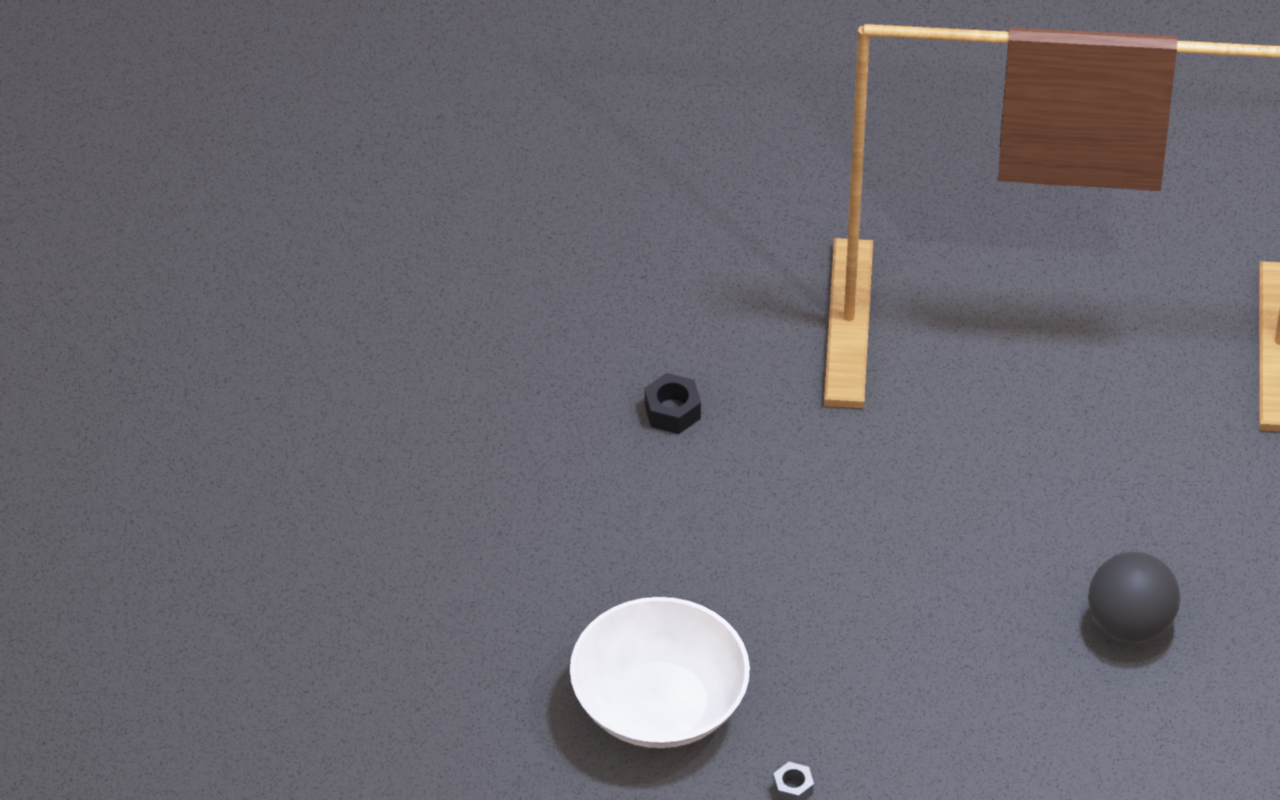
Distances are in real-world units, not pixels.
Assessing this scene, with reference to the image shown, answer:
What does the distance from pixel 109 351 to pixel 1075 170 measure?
74.8 centimetres

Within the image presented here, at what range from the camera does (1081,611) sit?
409.9 cm

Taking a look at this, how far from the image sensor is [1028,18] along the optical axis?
447.0cm

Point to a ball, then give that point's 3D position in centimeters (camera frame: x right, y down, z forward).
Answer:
(1134, 597), at (35.6, 14.2, 403.2)

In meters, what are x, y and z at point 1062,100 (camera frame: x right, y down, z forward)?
(0.305, -0.216, 4.041)

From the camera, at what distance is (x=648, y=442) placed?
4196 millimetres

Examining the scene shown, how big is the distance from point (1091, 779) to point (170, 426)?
74.7 centimetres

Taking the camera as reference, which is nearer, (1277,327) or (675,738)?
(675,738)

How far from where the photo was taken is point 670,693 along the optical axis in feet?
13.272

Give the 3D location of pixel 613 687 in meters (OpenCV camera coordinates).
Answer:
(-0.019, 0.208, 4.047)

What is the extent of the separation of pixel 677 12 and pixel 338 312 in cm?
40.7

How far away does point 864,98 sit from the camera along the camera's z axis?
13.324 ft

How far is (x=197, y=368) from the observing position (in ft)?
13.909

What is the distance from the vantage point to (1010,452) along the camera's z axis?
13.753 ft

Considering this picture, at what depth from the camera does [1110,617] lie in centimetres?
404.2

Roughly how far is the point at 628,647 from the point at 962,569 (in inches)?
10.22

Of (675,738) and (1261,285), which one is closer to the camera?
(675,738)
